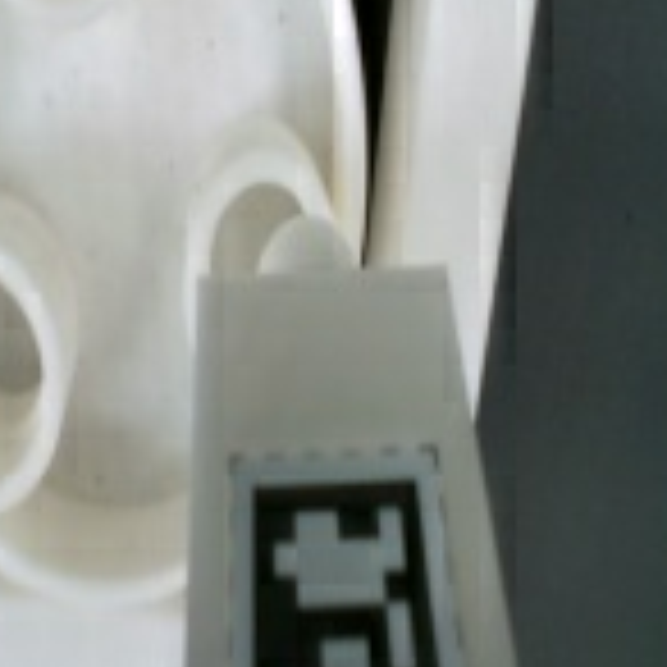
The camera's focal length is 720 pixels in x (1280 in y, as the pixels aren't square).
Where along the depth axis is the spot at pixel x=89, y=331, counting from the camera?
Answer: 16.2 cm
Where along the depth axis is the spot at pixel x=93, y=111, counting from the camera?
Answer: 15.4 cm
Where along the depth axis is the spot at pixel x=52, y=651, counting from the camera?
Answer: 15.1 cm
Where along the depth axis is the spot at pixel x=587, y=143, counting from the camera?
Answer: 17.7 cm
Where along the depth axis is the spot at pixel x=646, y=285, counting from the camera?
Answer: 18.7 cm
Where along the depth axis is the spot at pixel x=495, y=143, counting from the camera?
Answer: 14.1 cm
